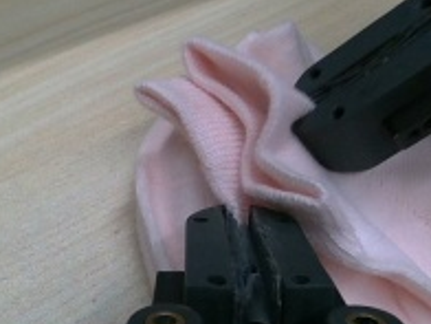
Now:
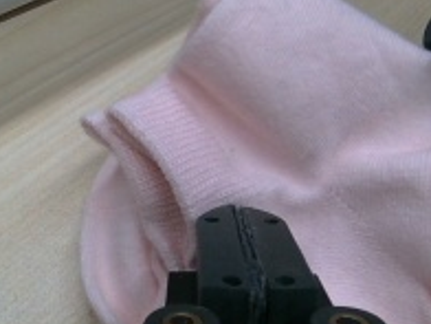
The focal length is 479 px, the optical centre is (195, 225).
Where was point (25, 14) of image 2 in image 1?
out of view
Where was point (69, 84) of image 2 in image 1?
out of view
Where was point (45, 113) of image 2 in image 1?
[179, 16]
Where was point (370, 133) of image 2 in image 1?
out of view
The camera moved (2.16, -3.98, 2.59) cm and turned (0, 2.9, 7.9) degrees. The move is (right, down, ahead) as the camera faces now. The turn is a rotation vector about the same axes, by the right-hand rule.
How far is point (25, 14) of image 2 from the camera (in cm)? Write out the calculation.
In image 1: out of view, so can't triangulate
Estimated depth ≈ 17.4 cm
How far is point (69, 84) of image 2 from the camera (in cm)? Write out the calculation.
In image 1: out of view, so can't triangulate
Estimated depth ≈ 15.7 cm
